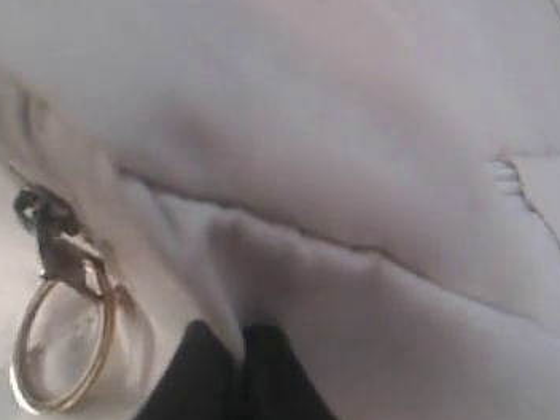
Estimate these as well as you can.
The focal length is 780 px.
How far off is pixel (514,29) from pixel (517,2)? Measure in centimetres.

approx. 0.9 centimetres

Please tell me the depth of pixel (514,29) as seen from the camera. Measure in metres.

approx. 0.229 metres

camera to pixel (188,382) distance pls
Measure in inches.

approx. 3.8 inches

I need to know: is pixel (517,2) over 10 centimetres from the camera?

yep

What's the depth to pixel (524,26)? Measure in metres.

approx. 0.230 metres

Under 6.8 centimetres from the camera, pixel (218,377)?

nope

